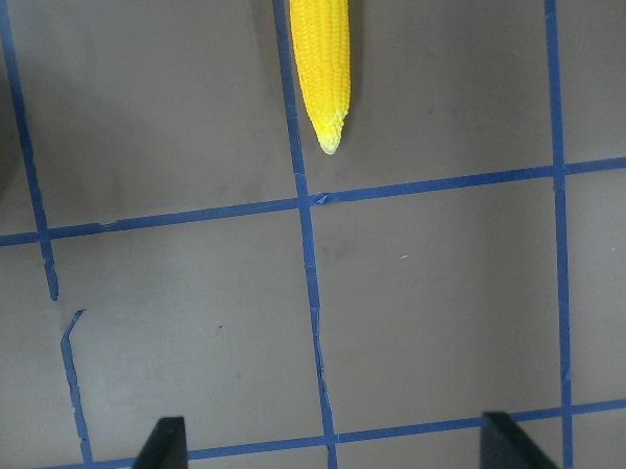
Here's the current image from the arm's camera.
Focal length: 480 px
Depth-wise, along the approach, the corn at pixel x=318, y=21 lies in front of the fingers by 24.7 cm.
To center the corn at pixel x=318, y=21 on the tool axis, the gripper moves 0.5 cm right and 21.6 cm up.
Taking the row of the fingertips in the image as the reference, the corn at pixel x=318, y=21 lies above it.
